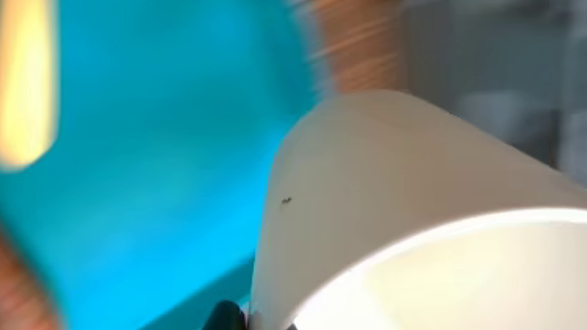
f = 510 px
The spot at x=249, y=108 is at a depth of 229 millimeters.
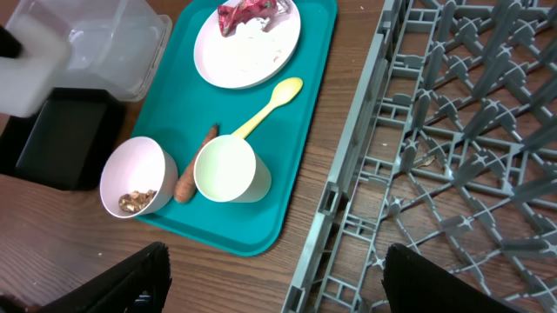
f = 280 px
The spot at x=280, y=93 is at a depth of 407 millimeters.
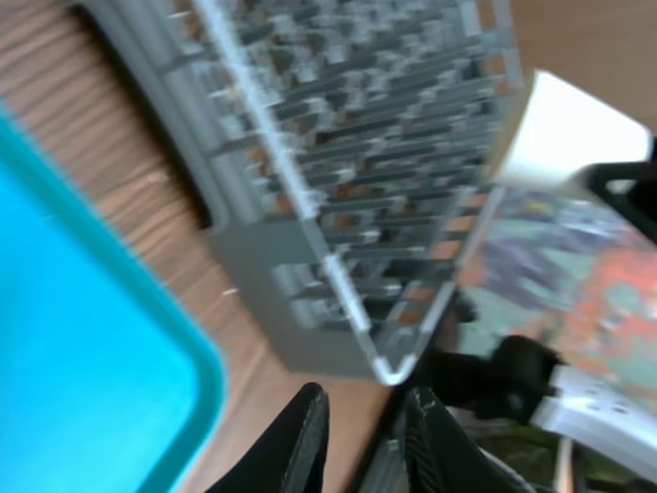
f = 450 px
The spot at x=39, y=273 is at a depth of 254 millimeters.
